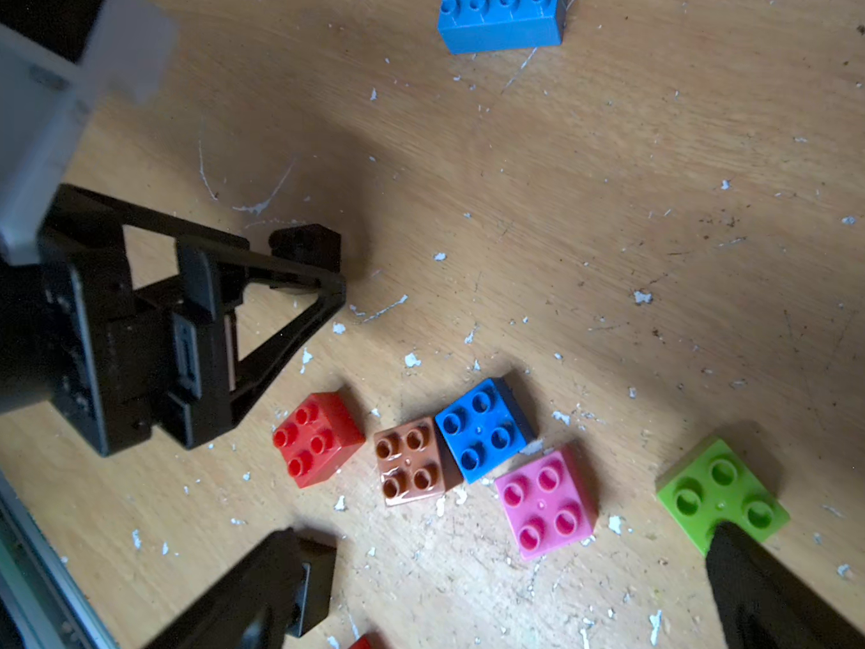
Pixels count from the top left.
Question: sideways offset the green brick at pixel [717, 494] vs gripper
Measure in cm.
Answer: right 7.9 centimetres

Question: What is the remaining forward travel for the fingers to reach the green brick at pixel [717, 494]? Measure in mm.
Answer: 47 millimetres

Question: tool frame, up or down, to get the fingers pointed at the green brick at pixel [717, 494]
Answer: down

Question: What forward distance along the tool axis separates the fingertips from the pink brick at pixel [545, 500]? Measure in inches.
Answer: 2.3 inches

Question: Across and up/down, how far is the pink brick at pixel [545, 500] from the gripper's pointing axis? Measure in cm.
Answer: right 2.0 centimetres / down 5.5 centimetres

